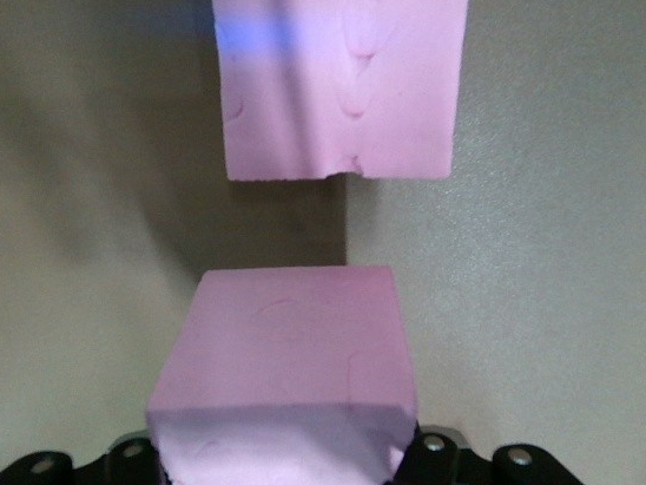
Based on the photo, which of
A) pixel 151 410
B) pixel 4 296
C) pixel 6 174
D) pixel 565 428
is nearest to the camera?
pixel 151 410

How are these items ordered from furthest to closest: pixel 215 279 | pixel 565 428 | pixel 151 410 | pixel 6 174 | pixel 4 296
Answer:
pixel 565 428 → pixel 4 296 → pixel 6 174 → pixel 215 279 → pixel 151 410

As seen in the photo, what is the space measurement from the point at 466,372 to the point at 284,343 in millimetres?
130

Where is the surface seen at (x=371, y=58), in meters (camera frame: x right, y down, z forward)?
(0.012, -0.044, 0.108)

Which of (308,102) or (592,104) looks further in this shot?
(592,104)

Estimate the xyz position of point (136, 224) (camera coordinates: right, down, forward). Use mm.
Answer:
(-79, -8, 194)

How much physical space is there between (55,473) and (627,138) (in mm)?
212

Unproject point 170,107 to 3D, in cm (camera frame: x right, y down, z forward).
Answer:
(-5.8, -5.1, 17.2)

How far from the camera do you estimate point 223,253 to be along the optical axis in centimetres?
19.9

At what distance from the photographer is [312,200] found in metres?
0.187

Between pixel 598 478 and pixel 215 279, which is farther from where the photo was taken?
pixel 598 478

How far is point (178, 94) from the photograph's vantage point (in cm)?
17.0

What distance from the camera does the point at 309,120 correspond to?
0.377 feet

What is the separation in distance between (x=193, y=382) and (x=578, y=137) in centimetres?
16.2

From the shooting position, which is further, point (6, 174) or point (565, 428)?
point (565, 428)

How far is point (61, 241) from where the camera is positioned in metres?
0.198

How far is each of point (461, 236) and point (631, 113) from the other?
7.8cm

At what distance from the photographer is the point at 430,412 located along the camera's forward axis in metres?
0.238

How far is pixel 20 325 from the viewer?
0.219 meters

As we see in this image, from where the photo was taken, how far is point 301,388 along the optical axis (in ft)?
0.380

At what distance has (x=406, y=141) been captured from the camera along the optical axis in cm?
11.6

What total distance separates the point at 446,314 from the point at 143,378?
15.3cm
